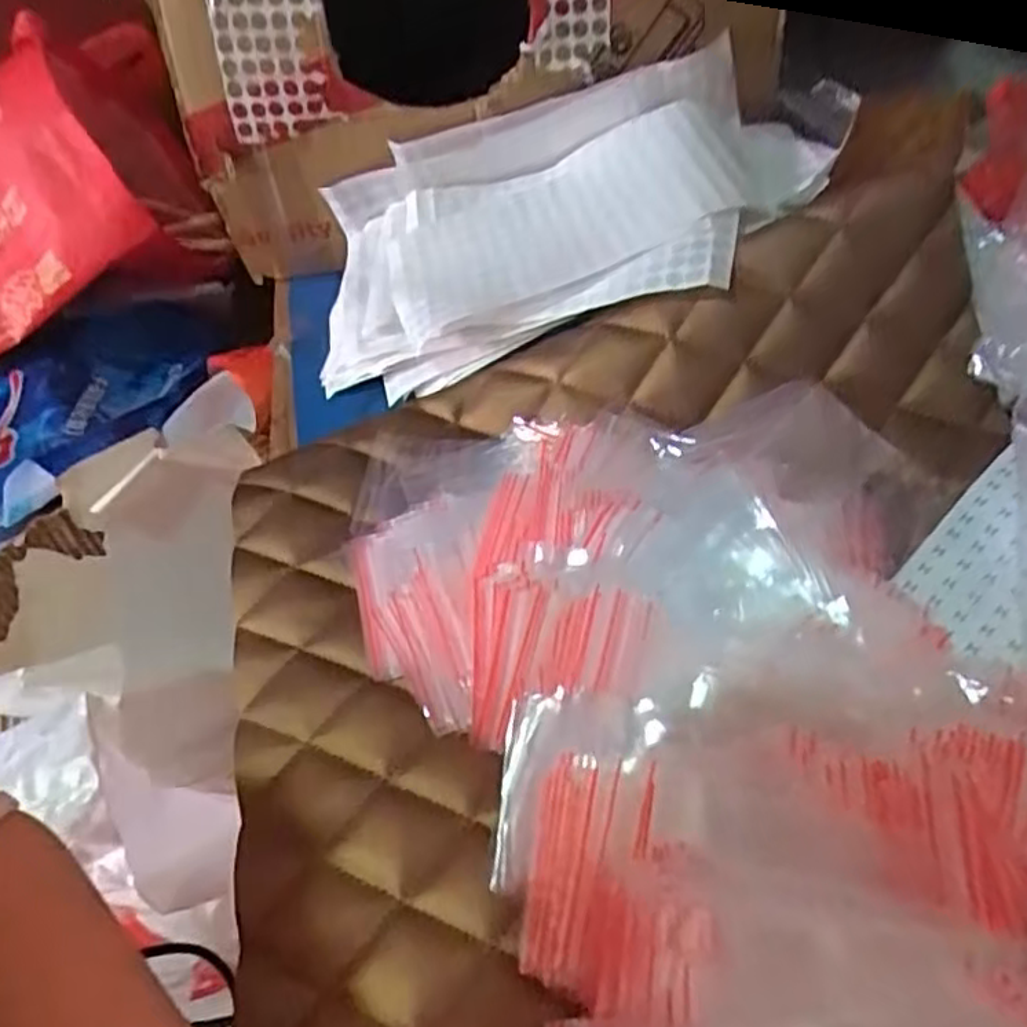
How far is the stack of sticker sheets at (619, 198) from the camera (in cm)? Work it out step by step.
Edges: (336, 296), (857, 109)
Physical span ≈ 35.2 cm
Span in pixels = √((857 - 336)² + (296 - 109)²) = 554 px
Focal length ≈ 820 px
Distance = focal length × physical span / span in pixels = 820 × 35.2 / 554 = 52.1 cm
